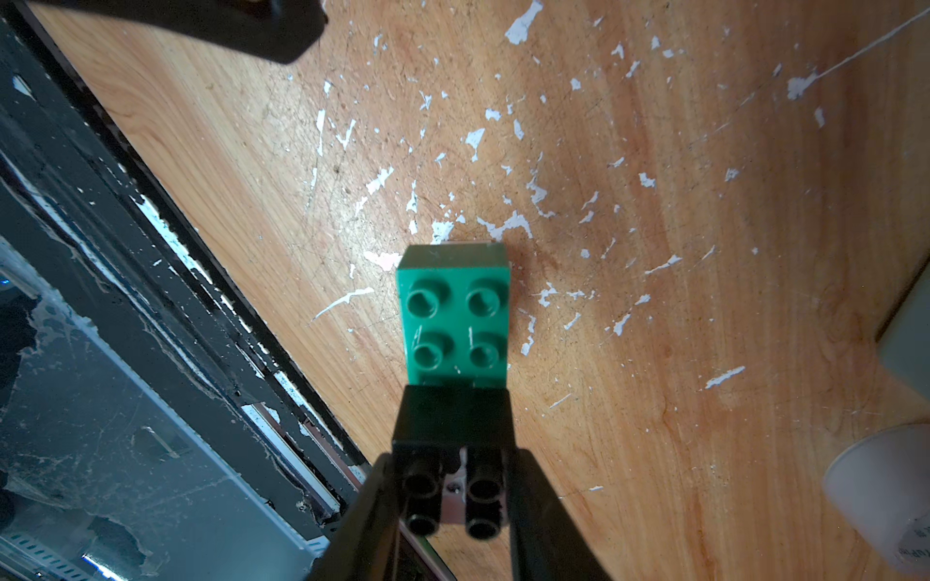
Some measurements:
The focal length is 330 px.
Operator: How big is the gap between the gripper tips and the black head brick near <454, 427>? Answer in mm. No need to be exact.
Robot: 18 mm
